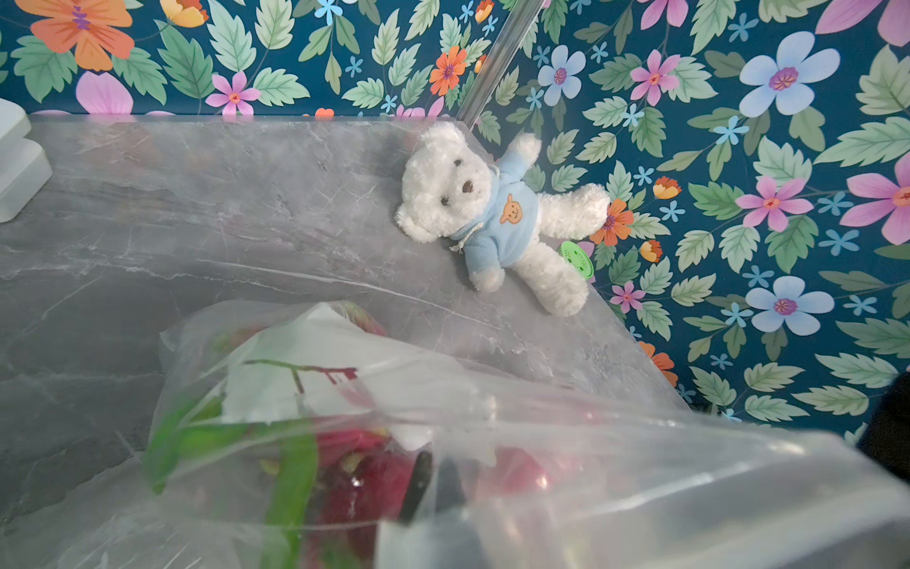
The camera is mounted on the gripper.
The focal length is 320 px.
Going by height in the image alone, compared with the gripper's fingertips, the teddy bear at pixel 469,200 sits higher.
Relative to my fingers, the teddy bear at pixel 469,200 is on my right.
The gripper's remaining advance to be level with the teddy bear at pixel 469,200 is 332 mm.
